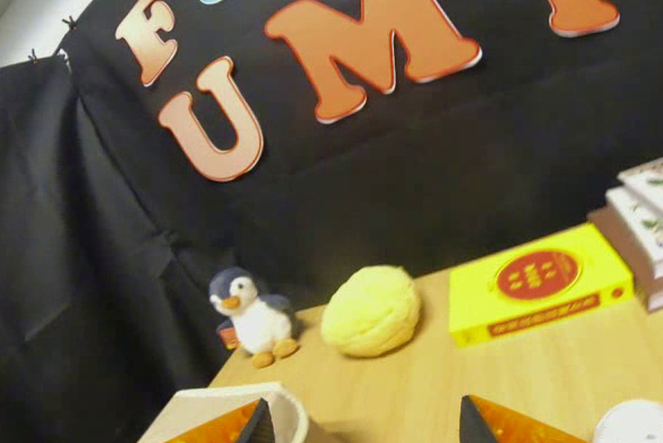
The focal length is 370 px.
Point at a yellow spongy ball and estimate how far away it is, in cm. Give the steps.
Position in the image: (373, 309)
Endpoints: (324, 311), (419, 311)
Size in pixels = 419 − 324 = 95 px
Physical size ≈ 14.2 cm
Depth = focal length × physical size / size in pixels = 370 × 14.2 / 95 = 55.3 cm
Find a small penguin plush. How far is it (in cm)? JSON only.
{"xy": [263, 318], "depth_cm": 68.0}
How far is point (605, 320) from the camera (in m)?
0.386
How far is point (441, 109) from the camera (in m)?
0.628
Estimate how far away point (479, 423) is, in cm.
11.8
